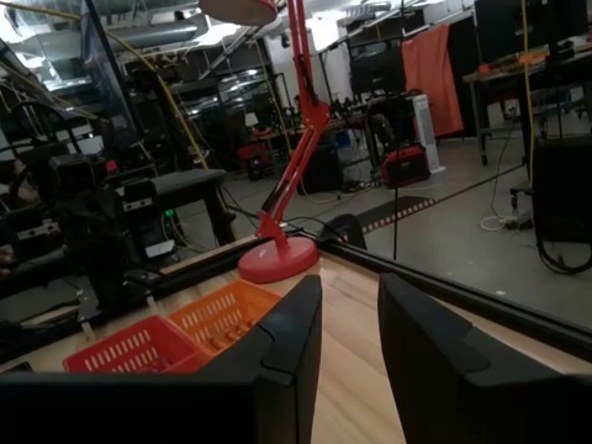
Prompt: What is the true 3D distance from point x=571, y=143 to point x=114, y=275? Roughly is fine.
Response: Around 222 centimeters

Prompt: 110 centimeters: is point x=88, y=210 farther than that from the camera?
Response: No

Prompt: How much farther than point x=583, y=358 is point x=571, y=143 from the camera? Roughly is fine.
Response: Around 166 centimeters

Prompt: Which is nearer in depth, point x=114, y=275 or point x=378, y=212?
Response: Point x=114, y=275

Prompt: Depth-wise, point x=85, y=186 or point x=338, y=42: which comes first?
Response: Point x=85, y=186

